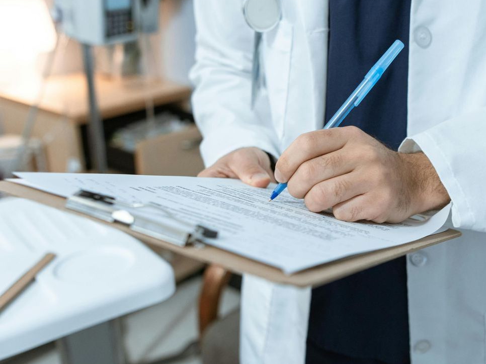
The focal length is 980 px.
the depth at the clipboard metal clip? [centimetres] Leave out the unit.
65.5
